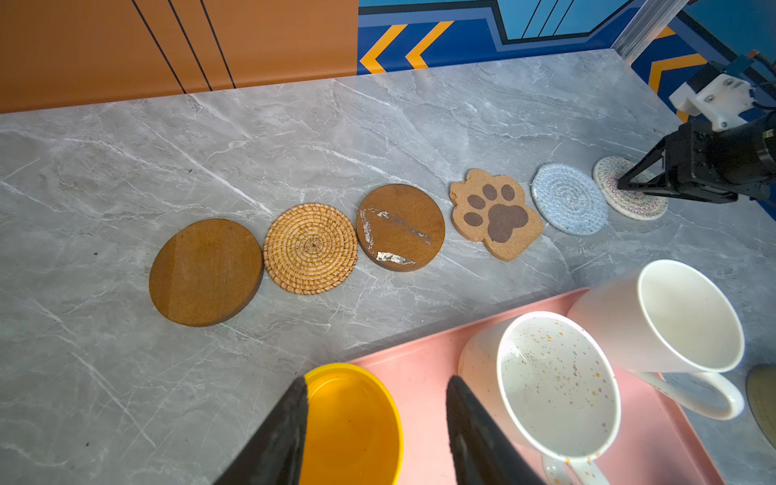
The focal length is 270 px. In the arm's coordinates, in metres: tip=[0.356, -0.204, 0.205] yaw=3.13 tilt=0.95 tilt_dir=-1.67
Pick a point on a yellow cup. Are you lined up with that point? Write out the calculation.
Yellow cup: pixel (354, 443)
Going straight down, the gripper lands at: (354, 392)
Error right in the image ≈ 0.001 m
Error up in the image ≈ -0.037 m
Image right, in the arm's axes = (cos(yaw), sin(yaw)) = (cos(3.13), sin(3.13)) = (-1.000, 0.012)
Image up, in the arm's axes = (-sin(yaw), cos(yaw)) = (-0.012, -1.000)
Move = error right * image right + error up * image up = 0.001 * (-1.000, 0.012) + (-0.037) * (-0.012, -1.000) = (-0.001, 0.037) m
Target = tip + move = (0.356, -0.204) + (-0.001, 0.037) = (0.355, -0.167) m
Length of the move = sqrt((-0.001)^2 + 0.037^2) = 0.037 m
Lined up (within 0.02 m)? 0.037 >= 0.02, so no
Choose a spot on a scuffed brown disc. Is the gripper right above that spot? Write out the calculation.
Scuffed brown disc: pixel (206, 270)
Going straight down, the gripper lands at: (354, 392)
Error right in the image ≈ -0.156 m
Error up in the image ≈ 0.108 m
Image right, in the arm's axes = (cos(yaw), sin(yaw)) = (cos(3.13), sin(3.13)) = (-1.000, 0.012)
Image up, in the arm's axes = (-sin(yaw), cos(yaw)) = (-0.012, -1.000)
Move = error right * image right + error up * image up = -0.156 * (-1.000, 0.012) + 0.108 * (-0.012, -1.000) = (0.155, -0.110) m
Target = tip + move = (0.356, -0.204) + (0.155, -0.110) = (0.511, -0.314) m
Length of the move = sqrt(0.155^2 + (-0.110)^2) = 0.190 m
Lined up (within 0.02 m)? 0.190 >= 0.02, so no
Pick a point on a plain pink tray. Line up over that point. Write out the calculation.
Plain pink tray: pixel (656, 452)
Going straight down, the gripper lands at: (354, 392)
Error right in the image ≈ 0.295 m
Error up in the image ≈ -0.052 m
Image right, in the arm's axes = (cos(yaw), sin(yaw)) = (cos(3.13), sin(3.13)) = (-1.000, 0.012)
Image up, in the arm's axes = (-sin(yaw), cos(yaw)) = (-0.012, -1.000)
Move = error right * image right + error up * image up = 0.295 * (-1.000, 0.012) + (-0.052) * (-0.012, -1.000) = (-0.294, 0.056) m
Target = tip + move = (0.356, -0.204) + (-0.294, 0.056) = (0.062, -0.148) m
Length of the move = sqrt((-0.294)^2 + 0.056^2) = 0.299 m
Lined up before moving (within 0.02 m)? 0.299 >= 0.02, so no
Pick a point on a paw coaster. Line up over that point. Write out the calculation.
Paw coaster: pixel (494, 218)
Going straight down, the gripper lands at: (354, 392)
Error right in the image ≈ 0.176 m
Error up in the image ≈ 0.184 m
Image right, in the arm's axes = (cos(yaw), sin(yaw)) = (cos(3.13), sin(3.13)) = (-1.000, 0.012)
Image up, in the arm's axes = (-sin(yaw), cos(yaw)) = (-0.012, -1.000)
Move = error right * image right + error up * image up = 0.176 * (-1.000, 0.012) + 0.184 * (-0.012, -1.000) = (-0.178, -0.182) m
Target = tip + move = (0.356, -0.204) + (-0.178, -0.182) = (0.178, -0.386) m
Length of the move = sqrt((-0.178)^2 + (-0.182)^2) = 0.255 m
Lined up before moving (within 0.02 m)? 0.255 >= 0.02, so no
